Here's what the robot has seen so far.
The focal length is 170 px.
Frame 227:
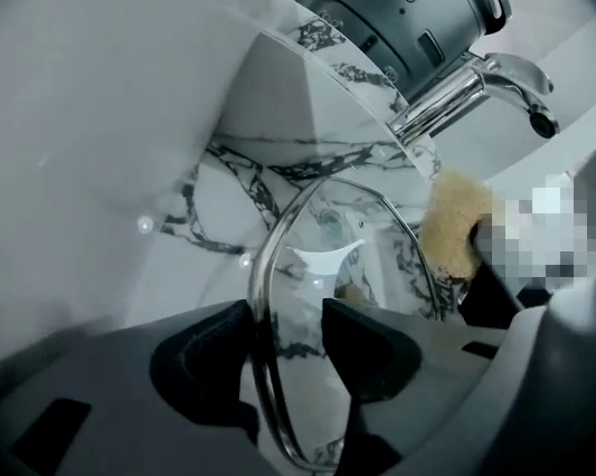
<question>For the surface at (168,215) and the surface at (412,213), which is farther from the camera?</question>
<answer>the surface at (412,213)</answer>
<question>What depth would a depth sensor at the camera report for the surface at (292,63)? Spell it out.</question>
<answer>ten centimetres</answer>
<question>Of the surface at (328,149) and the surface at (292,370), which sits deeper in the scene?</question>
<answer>the surface at (328,149)</answer>
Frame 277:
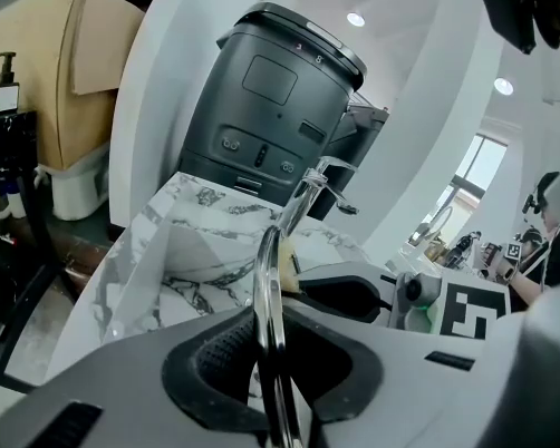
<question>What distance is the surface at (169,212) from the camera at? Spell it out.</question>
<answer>nineteen centimetres</answer>
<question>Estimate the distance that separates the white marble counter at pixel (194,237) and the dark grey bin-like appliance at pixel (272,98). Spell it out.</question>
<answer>fifty-four centimetres</answer>
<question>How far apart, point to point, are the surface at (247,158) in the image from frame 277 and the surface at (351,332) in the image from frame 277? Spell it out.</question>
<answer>sixty-four centimetres</answer>
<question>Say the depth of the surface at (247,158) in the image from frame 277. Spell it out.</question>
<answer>sixty-one centimetres</answer>
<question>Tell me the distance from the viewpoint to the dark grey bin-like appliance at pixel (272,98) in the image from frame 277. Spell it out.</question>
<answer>fifty-one centimetres</answer>
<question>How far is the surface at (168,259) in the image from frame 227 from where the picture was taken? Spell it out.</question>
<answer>eleven centimetres</answer>
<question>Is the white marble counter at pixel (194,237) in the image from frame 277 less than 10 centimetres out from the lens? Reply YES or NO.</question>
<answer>NO</answer>
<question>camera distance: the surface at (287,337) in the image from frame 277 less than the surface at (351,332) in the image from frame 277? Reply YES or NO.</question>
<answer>NO</answer>
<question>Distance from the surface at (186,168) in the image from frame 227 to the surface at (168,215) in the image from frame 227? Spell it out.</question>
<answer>five centimetres</answer>
